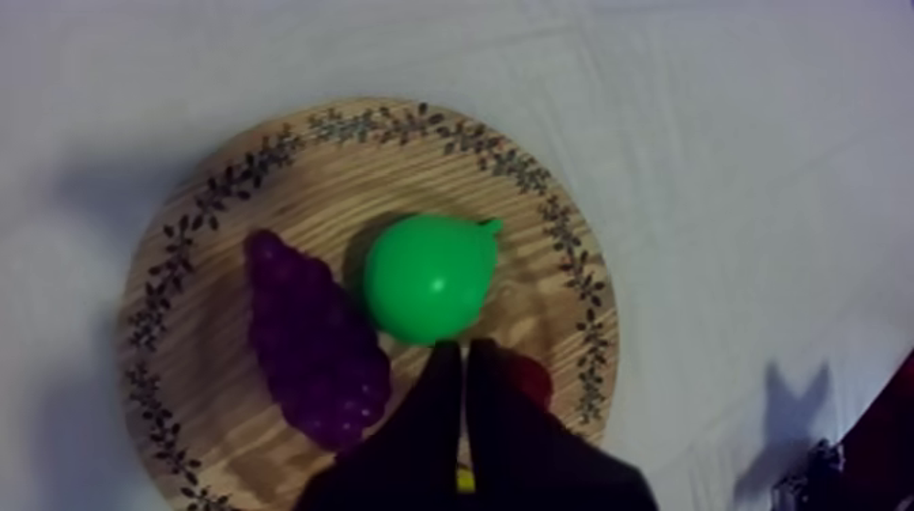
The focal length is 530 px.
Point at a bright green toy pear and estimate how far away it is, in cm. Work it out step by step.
Pixel: (429, 276)
Endpoints: (424, 344), (434, 215)
Apparent size = sqrt((434 - 424)^2 + (344 - 215)^2) = 129 px
Actual size: about 7.0 cm
Distance from the camera = focal length * actual size / apparent size = 530 * 7.0 / 129 = 28.8 cm
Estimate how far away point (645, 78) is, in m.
0.391
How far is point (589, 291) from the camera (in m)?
0.356
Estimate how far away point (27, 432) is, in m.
0.243
